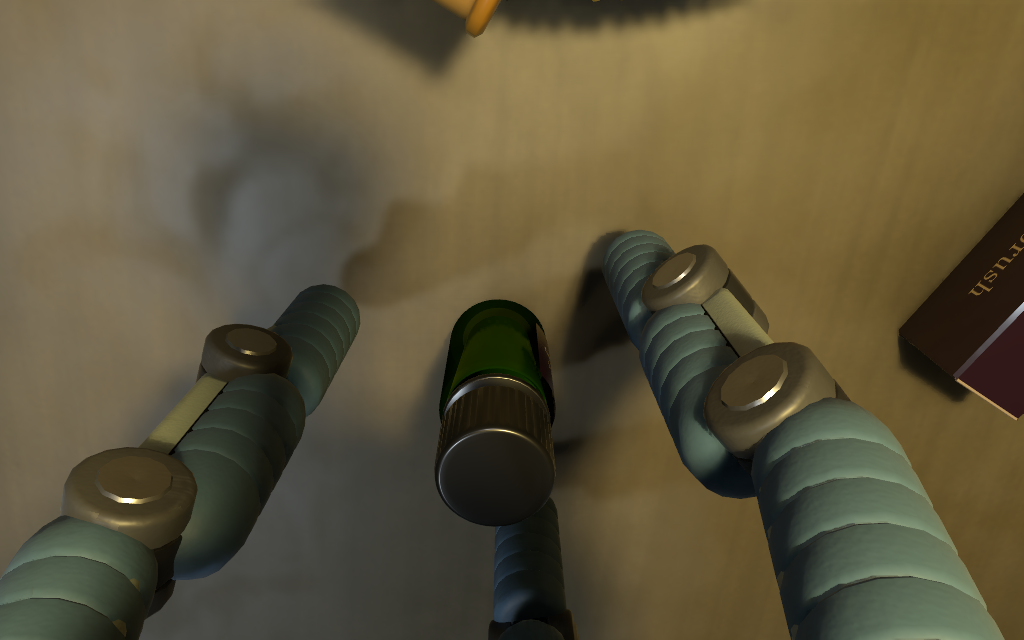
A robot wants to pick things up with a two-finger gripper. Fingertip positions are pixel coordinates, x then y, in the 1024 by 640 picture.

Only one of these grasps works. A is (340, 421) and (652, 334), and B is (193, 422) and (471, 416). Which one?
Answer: A

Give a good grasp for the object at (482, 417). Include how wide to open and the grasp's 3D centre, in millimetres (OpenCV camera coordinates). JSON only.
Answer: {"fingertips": [[391, 392], [604, 396]], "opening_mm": 47, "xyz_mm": [-3, 16, 164]}

